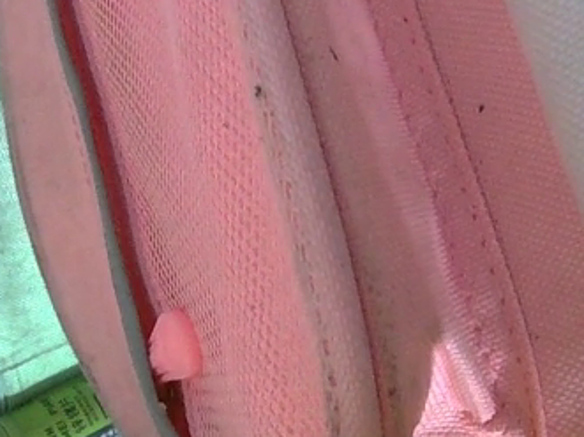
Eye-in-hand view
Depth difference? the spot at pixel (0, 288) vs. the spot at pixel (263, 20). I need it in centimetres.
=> 27.8 centimeters
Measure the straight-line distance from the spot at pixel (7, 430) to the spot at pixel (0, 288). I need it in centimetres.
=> 8.5 centimeters
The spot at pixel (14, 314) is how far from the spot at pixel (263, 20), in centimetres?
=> 33.3 centimeters
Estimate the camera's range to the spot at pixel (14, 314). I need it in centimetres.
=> 39.0 centimeters
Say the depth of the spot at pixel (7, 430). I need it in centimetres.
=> 39.9 centimeters
